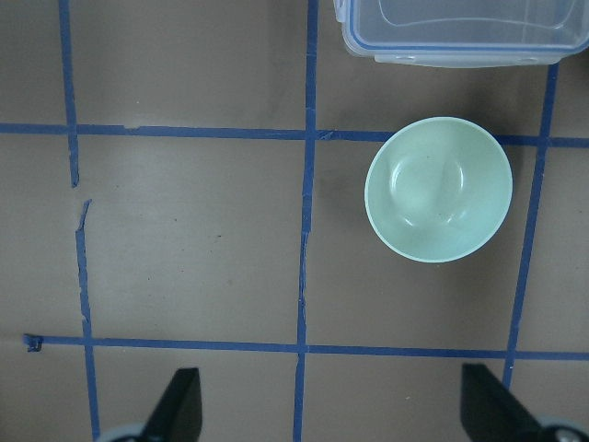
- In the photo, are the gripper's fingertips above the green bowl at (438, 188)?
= no
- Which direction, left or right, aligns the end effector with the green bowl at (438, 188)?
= right
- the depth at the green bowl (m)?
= 0.440
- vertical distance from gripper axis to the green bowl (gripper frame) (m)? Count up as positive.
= +0.063
